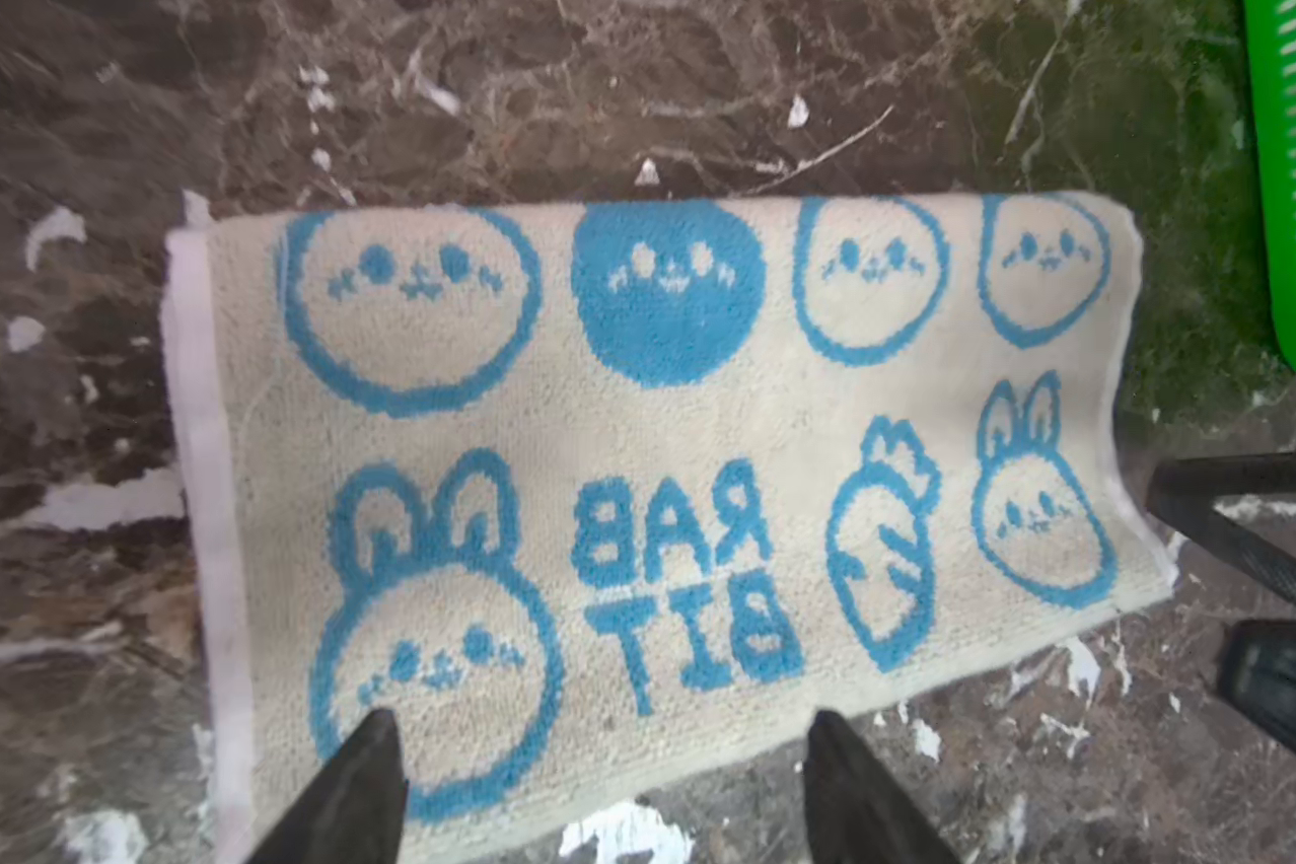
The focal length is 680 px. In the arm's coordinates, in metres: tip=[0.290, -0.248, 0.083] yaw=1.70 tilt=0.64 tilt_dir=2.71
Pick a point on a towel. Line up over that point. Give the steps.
Towel: at (627, 481)
Spot straight below the gripper: (496, 635)
Error right in the picture ≈ 0.031 m
Error up in the picture ≈ 0.028 m
Picture right, in the arm's axes = (cos(yaw), sin(yaw)) = (cos(1.70), sin(1.70)) = (-0.129, 0.992)
Picture up, in the arm's axes = (-sin(yaw), cos(yaw)) = (-0.992, -0.129)
Move = error right · picture right + error up · picture up = 0.031 · (-0.129, 0.992) + 0.028 · (-0.992, -0.129) = (-0.032, 0.027) m
Goal = tip + move = (0.290, -0.248) + (-0.032, 0.027) = (0.258, -0.221) m
Distance to move = √((-0.032)² + 0.027²) = 0.042 m
Lined up before the move (within 0.02 m)? 0.042 ≥ 0.02, so no
